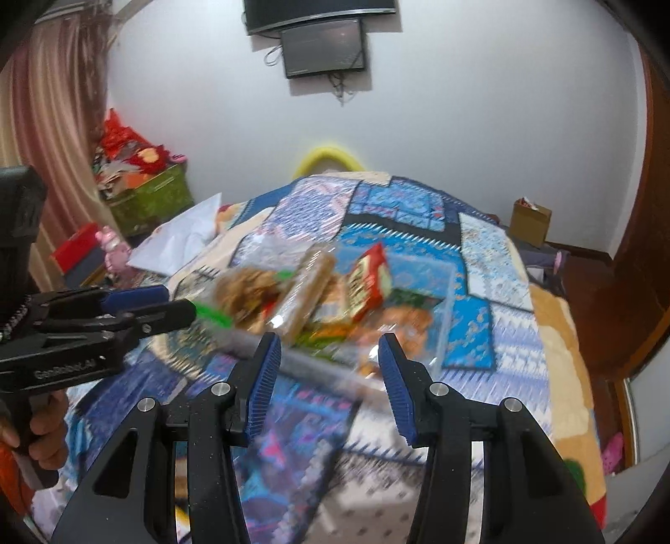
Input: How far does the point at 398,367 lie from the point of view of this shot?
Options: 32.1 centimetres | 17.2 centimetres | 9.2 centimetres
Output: 9.2 centimetres
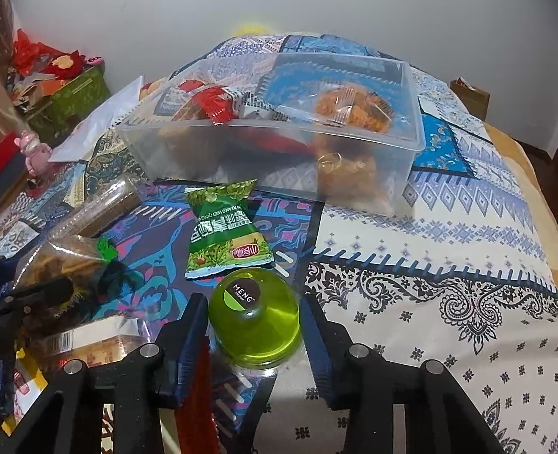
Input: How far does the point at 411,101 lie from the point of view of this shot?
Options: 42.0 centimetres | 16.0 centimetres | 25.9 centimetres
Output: 16.0 centimetres
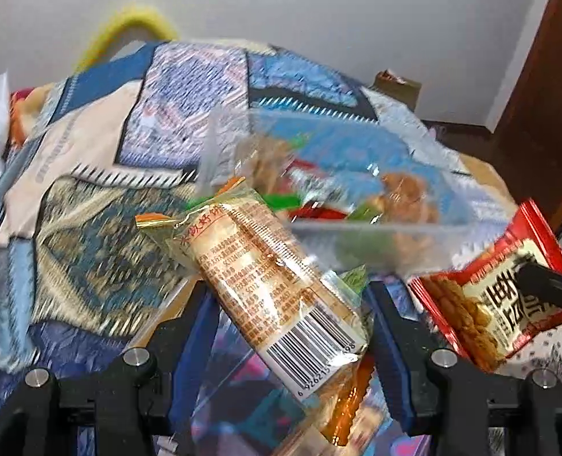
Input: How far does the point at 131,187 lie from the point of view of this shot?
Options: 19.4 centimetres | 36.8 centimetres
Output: 36.8 centimetres
